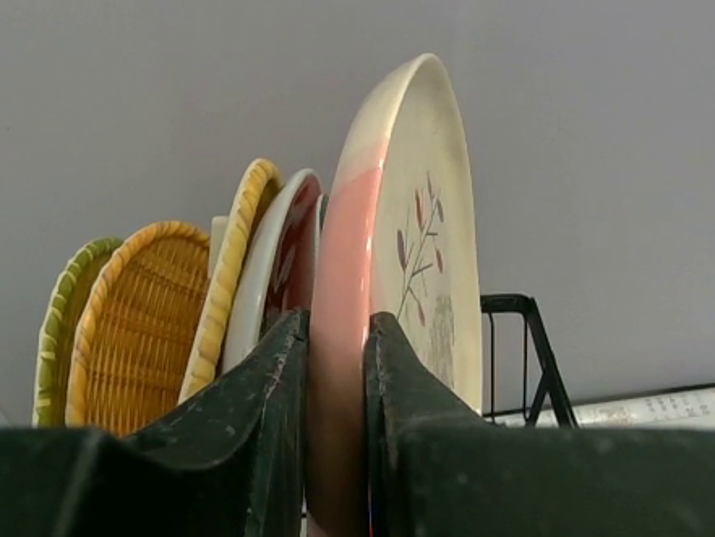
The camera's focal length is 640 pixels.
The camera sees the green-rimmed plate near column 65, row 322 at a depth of 28 cm.
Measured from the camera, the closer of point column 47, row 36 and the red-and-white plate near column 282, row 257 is the red-and-white plate near column 282, row 257.
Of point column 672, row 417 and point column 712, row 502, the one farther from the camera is point column 672, row 417.
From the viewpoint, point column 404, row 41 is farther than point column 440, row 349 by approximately 12 cm.
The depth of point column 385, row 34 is 37 cm.
